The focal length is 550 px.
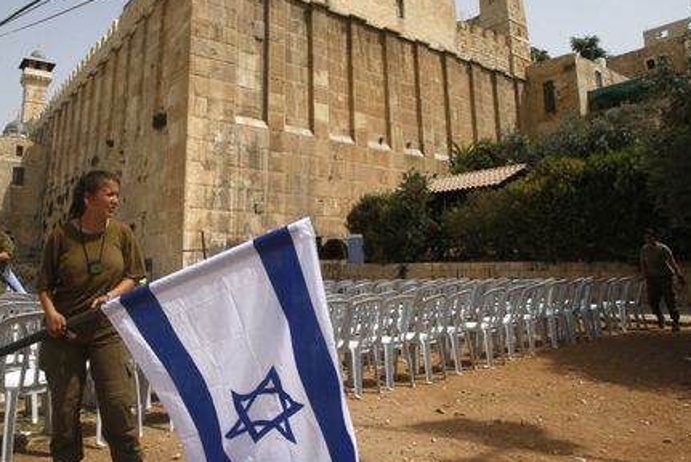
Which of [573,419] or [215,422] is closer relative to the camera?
[215,422]

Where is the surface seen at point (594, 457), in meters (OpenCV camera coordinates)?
(1.57, 1.43, 3.90)

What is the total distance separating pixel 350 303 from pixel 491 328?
7.99 ft

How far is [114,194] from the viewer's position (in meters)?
2.91

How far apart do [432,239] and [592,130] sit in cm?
740

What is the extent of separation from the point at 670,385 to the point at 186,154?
1196 cm

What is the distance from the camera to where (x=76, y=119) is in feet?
83.7

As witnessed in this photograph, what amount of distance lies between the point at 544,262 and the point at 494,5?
23697 millimetres

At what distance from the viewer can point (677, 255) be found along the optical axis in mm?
11828

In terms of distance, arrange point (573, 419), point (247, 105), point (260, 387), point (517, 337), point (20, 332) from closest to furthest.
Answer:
point (260, 387), point (20, 332), point (573, 419), point (517, 337), point (247, 105)

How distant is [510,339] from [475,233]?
714 cm

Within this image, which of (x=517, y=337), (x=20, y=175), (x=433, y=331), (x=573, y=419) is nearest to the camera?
(x=573, y=419)

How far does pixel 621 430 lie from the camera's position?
14.8ft

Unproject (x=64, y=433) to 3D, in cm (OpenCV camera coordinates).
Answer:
(-143, 102, 277)

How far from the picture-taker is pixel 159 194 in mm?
15698

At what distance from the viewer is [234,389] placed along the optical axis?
2596 mm

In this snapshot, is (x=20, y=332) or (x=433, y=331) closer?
(x=20, y=332)

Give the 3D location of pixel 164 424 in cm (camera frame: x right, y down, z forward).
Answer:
(-147, 154, 446)

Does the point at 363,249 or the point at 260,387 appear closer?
the point at 260,387

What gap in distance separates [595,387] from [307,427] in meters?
4.26

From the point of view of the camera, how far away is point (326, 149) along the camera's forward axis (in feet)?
58.4

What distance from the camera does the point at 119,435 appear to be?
2773 mm

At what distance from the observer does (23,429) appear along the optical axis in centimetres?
425
